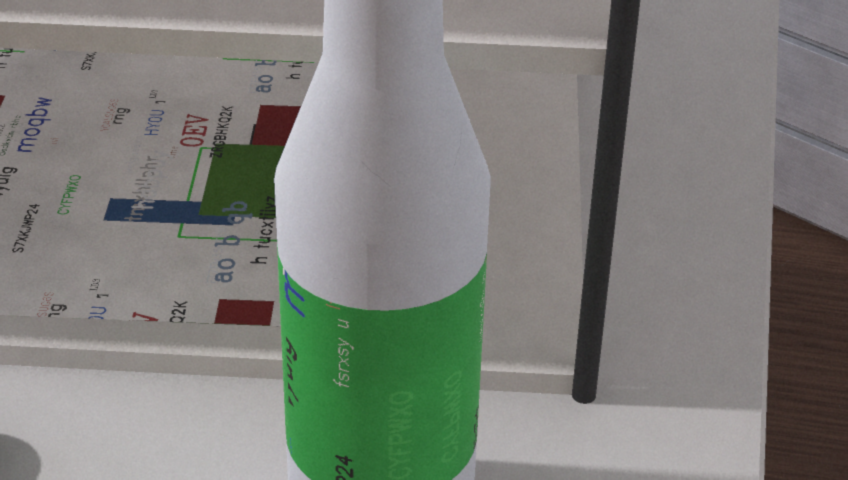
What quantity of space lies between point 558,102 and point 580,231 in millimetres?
93

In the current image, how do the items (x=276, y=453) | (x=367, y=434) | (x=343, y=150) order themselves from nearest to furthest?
(x=343, y=150) → (x=367, y=434) → (x=276, y=453)

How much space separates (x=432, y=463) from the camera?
19.47 inches

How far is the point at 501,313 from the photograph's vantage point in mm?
615

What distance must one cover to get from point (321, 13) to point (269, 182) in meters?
0.167

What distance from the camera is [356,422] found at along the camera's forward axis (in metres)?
0.479

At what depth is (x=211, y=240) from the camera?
2.121 feet

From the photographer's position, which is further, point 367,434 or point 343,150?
point 367,434

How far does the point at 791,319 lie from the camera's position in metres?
1.868

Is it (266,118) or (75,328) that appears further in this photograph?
(266,118)

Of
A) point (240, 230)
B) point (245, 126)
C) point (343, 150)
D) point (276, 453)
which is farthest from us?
point (245, 126)

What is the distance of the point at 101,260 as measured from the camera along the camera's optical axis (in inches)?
25.01

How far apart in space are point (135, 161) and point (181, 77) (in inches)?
2.60

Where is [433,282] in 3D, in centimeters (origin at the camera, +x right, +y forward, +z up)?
(0.3, 45.1, -1.2)

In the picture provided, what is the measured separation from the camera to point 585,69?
1.679ft

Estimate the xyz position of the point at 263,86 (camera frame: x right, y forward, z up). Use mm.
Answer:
(-71, 734, 68)

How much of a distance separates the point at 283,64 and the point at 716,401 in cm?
26.6

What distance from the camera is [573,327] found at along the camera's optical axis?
0.610m

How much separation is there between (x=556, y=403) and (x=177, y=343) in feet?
0.452

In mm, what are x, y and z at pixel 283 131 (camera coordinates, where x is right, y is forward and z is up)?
(-60, 707, 46)

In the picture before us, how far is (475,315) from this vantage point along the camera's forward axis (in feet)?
1.559

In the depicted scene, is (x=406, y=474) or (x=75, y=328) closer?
(x=406, y=474)

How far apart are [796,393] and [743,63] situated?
1055 millimetres
